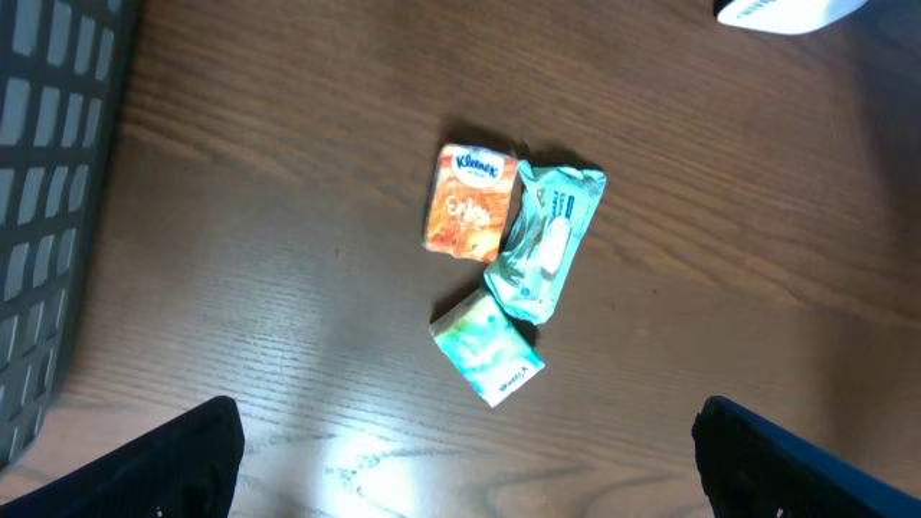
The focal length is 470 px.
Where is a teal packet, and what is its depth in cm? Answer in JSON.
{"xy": [528, 271], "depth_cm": 32.8}
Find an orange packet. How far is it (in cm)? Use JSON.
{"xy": [475, 171], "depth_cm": 31.0}
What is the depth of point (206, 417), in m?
0.087
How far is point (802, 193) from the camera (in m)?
0.400
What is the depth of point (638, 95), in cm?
35.6
